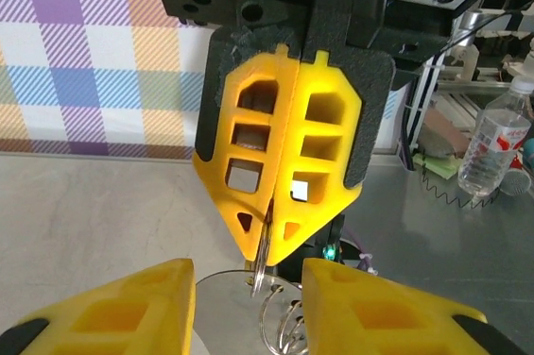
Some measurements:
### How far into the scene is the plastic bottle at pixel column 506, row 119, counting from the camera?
61.5cm.

